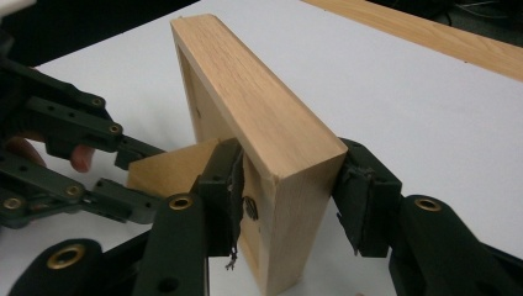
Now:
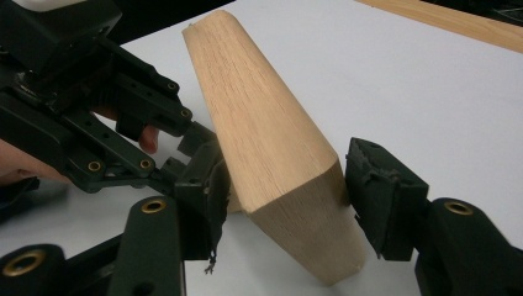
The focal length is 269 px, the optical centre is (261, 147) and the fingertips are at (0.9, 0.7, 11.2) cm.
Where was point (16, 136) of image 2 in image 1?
out of view
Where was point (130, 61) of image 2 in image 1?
[42, 81]
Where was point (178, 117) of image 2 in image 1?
[107, 134]
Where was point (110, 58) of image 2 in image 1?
[18, 82]
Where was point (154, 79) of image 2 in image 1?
[75, 97]
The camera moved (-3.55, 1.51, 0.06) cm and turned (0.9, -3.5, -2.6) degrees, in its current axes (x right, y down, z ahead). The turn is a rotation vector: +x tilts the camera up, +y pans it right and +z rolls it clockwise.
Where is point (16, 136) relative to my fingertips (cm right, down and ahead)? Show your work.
Same point in image 1: out of view, so can't triangulate
Depth ≈ 12.0 cm
Right of the camera = (x - centre x) × depth / focal length = (16 - 261) × 12.0 / 269 = -10.9 cm
Down from the camera = (y - centre y) × depth / focal length = (136 - 147) × 12.0 / 269 = -0.5 cm
From the fingertips = (right, down, depth) - fingertips = (-10.9, -0.5, 12.0) - (0.9, 0.7, 11.2) = (-11.8, -1.2, 0.8) cm
Would the fingertips close on that exact spot? no
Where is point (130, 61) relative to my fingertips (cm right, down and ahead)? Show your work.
Same point in image 1: (42, 81)
Lens distortion: small
Without the rotation = (42, 81) rotated by (-0.9, 3.5, 2.6) degrees = (72, 79)
Disparity in x = 72 - 130 = -58 px
Pixels from centre = 72 - 261 = -189 px
Depth = (focal length × move right - pixels from centre × move ahead) / disparity = (269 × (-3.55) - (-189) × 0.06) / (-58) = (-954.95 - (-11.34)) / (-58) = -943.61 / (-58) = 16.3 cm
Right of the camera = (x - centre x) × depth / focal length = (130 - 261) × 16.3 / 269 = -7.9 cm
Down from the camera = (y - centre y) × depth / focal length = (61 - 147) × 16.3 / 269 = -5.2 cm
From the fingertips = (right, down, depth) - fingertips = (-7.9, -5.2, 16.3) - (0.9, 0.7, 11.2) = (-8.8, -5.9, 5.1) cm
Would the fingertips close on that exact spot? no
